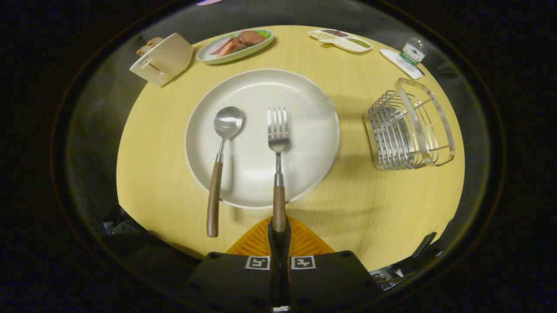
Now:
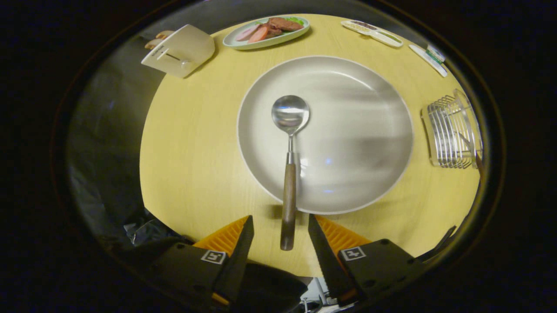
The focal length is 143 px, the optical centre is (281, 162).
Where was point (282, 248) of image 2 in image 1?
[207, 234]
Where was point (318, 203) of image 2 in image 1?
[244, 198]
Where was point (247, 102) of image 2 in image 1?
[198, 112]
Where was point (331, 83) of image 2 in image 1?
[269, 94]
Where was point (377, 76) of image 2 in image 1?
[313, 85]
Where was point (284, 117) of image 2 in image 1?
[222, 125]
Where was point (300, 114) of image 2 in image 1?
[235, 123]
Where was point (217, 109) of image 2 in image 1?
[180, 117]
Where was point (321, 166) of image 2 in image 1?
[249, 167]
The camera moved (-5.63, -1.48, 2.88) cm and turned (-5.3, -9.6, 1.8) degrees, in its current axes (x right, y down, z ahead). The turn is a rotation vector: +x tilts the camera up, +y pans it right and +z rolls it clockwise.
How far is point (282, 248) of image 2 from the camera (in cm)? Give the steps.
In image 1: (207, 234)
Lens distortion: too large to triangulate
Estimated depth ≈ 11.5 cm
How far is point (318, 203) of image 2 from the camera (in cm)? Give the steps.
In image 1: (244, 198)
Lens distortion: too large to triangulate
Estimated depth ≈ 14.9 cm
